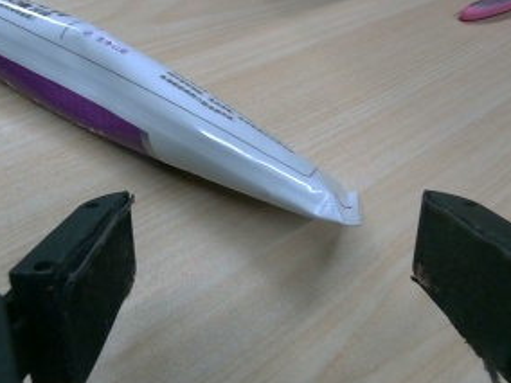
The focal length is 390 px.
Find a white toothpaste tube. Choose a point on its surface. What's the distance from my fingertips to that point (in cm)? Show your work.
Where the fingertips would meet: pixel (278, 211), depth ≈ 11.4 cm
White toothpaste tube: pixel (44, 51), depth ≈ 14.6 cm
Forward = object depth - fingertip depth = 14.6 - 11.4 = 3.2 cm
Right of the fingertips ≈ -8.5 cm
Down from the fingertips ≈ -5.8 cm
Straight-line distance = √(forward² + right² + down²) = √(3.2² + (-8.5)² + (-5.8)²) = 10.8 cm
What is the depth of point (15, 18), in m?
0.148
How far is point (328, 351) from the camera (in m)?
0.121
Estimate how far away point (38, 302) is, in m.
0.062
